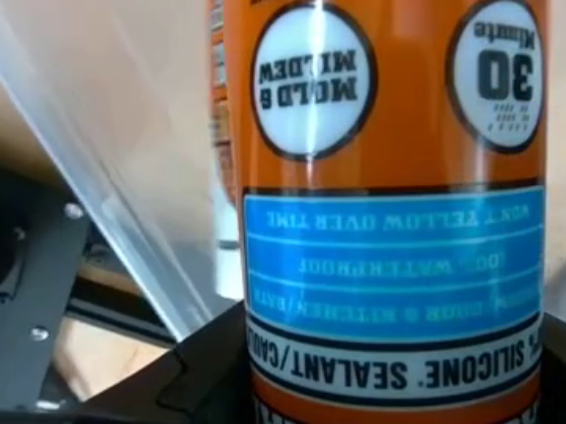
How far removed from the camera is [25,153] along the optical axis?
1.025 feet

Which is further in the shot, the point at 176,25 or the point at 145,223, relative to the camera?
the point at 145,223

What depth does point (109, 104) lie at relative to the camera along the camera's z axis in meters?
0.298

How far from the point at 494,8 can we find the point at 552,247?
0.343m

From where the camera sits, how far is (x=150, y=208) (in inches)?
13.14

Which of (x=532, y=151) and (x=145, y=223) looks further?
(x=145, y=223)

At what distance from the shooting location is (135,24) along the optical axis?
0.275m

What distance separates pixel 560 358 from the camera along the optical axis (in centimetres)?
6.9

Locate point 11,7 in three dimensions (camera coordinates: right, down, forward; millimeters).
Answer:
(-138, -105, 270)

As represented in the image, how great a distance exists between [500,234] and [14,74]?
296mm

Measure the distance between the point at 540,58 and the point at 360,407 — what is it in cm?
5.0

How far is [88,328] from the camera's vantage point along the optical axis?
1.242 ft

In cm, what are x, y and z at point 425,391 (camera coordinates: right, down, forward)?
(1.7, 2.2, 6.1)

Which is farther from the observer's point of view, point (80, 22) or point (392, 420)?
point (80, 22)

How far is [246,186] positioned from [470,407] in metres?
0.042

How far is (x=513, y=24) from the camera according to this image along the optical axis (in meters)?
0.060

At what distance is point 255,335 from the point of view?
0.074 meters

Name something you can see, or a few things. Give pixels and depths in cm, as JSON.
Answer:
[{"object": "orange sealant tube", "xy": [382, 170], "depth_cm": 6.0}]
